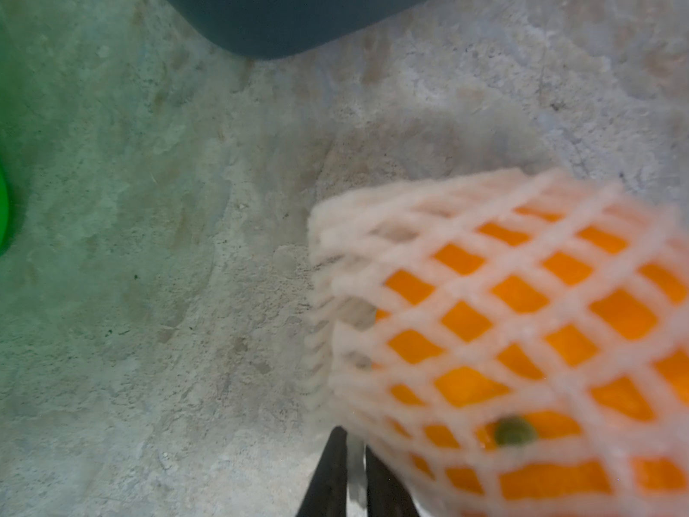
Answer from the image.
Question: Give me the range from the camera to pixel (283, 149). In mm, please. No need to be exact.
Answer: 110 mm

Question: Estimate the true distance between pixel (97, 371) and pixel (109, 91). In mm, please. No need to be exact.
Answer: 107 mm

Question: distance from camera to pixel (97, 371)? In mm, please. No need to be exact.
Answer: 128 mm

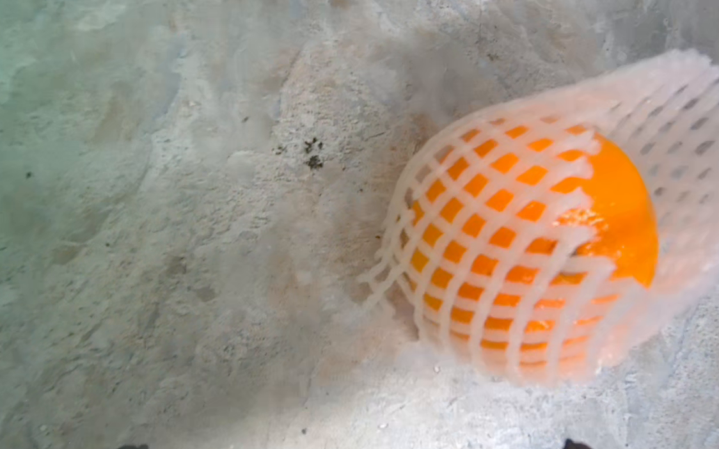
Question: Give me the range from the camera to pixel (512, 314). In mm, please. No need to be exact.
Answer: 122 mm

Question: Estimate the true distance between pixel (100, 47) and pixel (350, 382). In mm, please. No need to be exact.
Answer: 135 mm

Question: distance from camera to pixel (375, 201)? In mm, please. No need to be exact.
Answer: 158 mm

